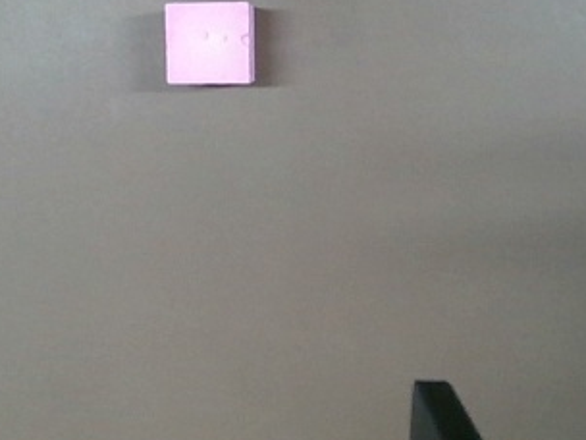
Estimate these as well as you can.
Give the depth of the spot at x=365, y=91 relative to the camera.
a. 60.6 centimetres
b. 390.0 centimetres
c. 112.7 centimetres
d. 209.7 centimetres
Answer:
a
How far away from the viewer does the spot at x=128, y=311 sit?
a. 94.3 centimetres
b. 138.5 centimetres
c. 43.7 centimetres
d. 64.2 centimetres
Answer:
d
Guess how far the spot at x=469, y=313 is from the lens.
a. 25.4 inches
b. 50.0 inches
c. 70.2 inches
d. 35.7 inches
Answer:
a
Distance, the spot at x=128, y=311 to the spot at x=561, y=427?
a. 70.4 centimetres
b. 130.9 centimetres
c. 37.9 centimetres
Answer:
c
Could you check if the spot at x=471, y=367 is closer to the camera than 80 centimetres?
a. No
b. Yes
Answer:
b
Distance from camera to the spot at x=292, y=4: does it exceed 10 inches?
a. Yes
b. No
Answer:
a
